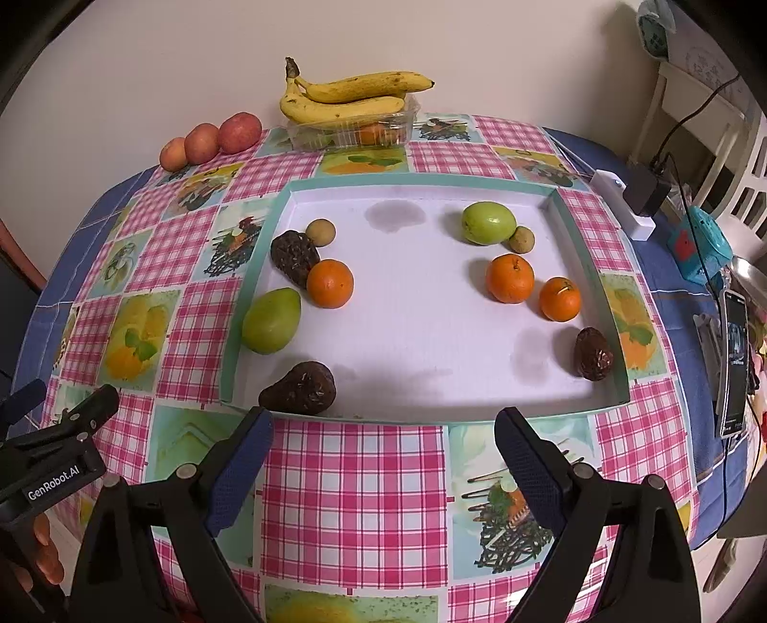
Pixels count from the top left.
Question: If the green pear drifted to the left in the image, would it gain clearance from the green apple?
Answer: yes

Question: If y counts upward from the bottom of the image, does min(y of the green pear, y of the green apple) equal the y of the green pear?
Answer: yes

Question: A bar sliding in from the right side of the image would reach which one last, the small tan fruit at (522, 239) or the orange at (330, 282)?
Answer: the orange

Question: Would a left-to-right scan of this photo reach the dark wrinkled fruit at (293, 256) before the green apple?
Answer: yes

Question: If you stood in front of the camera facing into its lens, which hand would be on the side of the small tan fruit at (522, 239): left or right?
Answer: left

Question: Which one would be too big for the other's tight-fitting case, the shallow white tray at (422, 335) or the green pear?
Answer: the shallow white tray

